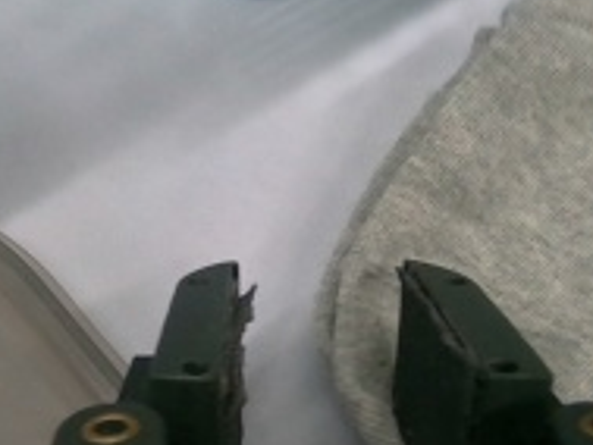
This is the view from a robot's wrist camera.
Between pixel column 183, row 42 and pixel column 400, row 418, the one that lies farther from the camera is pixel column 183, row 42.
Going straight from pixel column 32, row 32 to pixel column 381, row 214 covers 0.098 meters.
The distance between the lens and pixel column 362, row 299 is 0.101 meters.
